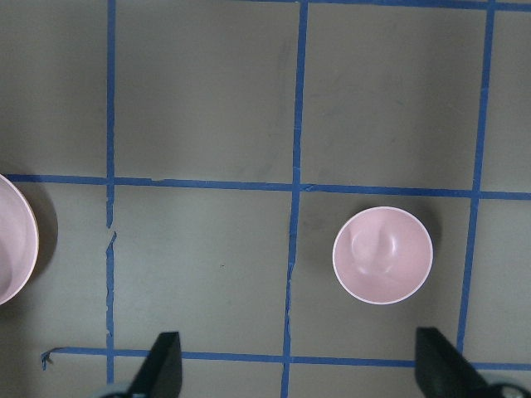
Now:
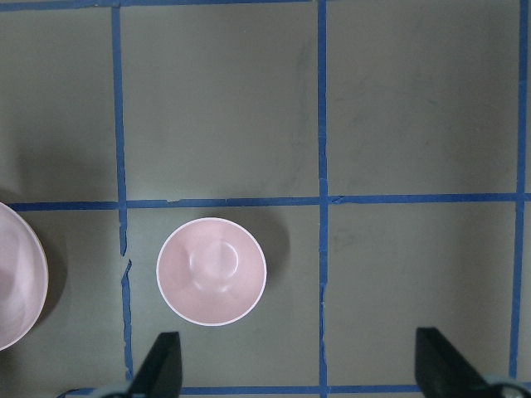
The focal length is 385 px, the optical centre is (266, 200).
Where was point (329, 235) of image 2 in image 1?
[299, 220]
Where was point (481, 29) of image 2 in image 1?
[450, 37]
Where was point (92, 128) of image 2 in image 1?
[85, 108]
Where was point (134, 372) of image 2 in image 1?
[115, 335]
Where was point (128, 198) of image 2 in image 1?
[115, 175]
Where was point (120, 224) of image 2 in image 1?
[107, 198]
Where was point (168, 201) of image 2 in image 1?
[153, 180]
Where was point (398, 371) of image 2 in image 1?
[355, 346]
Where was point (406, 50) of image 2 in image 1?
[380, 52]
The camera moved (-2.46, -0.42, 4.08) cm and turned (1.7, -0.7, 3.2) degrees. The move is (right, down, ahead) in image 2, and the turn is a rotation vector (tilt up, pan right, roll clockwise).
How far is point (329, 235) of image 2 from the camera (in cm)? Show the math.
Match in image 1: (299, 220)
Lens distortion: small
Corrected for the turn = (299, 220) rotated by (-1.7, 0.7, -3.2) degrees = (305, 229)
Parallax in x = 305 - 329 = -24 px
Pixels from centre = 305 - 266 = 39 px
Depth = (focal length * move right - pixels from centre * move ahead) / parallax = (385 * (-2.46) - 39 * 4.08) / (-24) = (-947.1 - 159.12) / (-24) = -1106.22 / (-24) = 46.1 cm
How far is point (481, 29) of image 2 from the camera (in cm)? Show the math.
Match in image 1: (450, 37)
Lens distortion: small
Corrected for the turn = (450, 37) rotated by (-1.7, 0.7, -3.2) degrees = (444, 39)
Parallax in x = 444 - 481 = -37 px
Pixels from centre = 444 - 266 = 178 px
Depth = (focal length * move right - pixels from centre * move ahead) / parallax = (385 * (-2.46) - 178 * 4.08) / (-37) = (-947.1 - 726.24) / (-37) = -1673.34 / (-37) = 45.2 cm
